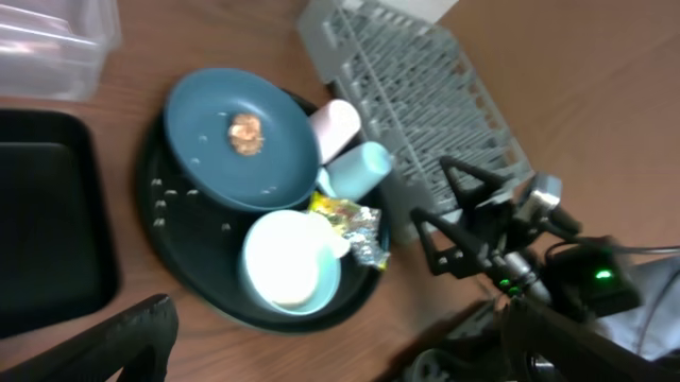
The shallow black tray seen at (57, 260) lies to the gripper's left.
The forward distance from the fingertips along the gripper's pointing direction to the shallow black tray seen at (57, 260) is 0.166 meters.
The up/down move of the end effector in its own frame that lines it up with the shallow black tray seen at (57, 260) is 0.110 meters down.
